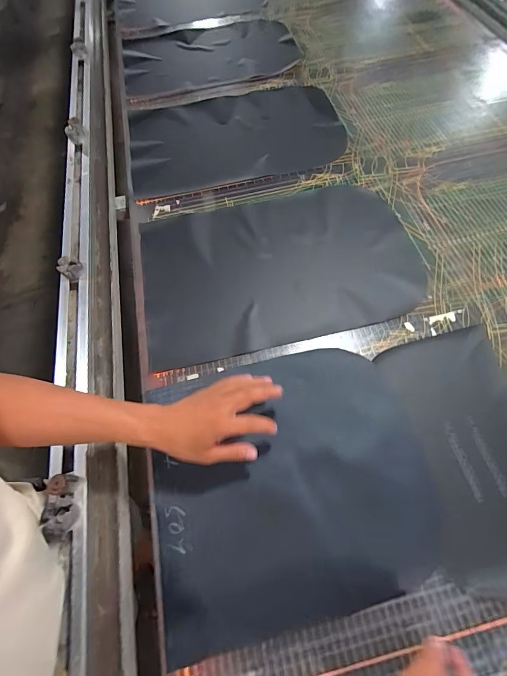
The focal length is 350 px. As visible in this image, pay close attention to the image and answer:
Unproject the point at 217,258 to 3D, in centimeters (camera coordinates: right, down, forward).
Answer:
(-7.0, -15.5, 65.6)

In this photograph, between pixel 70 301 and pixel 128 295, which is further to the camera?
pixel 128 295

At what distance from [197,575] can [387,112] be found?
1040mm

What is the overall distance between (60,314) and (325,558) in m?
0.555

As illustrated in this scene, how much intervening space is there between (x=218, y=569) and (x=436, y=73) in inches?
49.54

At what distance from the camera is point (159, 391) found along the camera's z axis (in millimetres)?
568

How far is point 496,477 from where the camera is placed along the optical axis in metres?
0.482

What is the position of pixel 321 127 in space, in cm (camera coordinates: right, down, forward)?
(16.9, -52.6, 81.2)

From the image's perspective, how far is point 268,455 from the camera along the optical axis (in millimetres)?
527

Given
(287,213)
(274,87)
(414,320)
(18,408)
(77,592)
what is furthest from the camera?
(274,87)

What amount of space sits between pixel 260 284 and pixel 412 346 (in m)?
0.279

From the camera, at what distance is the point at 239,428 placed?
46.3cm

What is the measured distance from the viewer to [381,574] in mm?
463

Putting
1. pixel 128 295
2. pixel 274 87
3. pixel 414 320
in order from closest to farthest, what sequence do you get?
pixel 414 320
pixel 128 295
pixel 274 87

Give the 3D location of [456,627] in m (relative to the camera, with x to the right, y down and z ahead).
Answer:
(0.235, 0.329, 0.431)

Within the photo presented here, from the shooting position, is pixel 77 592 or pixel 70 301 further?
pixel 70 301

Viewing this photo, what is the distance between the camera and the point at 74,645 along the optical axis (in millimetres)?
430

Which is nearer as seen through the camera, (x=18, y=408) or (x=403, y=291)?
(x=18, y=408)

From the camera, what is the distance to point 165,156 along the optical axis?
0.795 metres

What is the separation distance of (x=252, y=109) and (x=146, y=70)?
0.397 m

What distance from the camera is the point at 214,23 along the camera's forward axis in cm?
106.2

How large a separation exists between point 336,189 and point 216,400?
1.754 feet

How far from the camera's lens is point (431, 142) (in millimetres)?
765
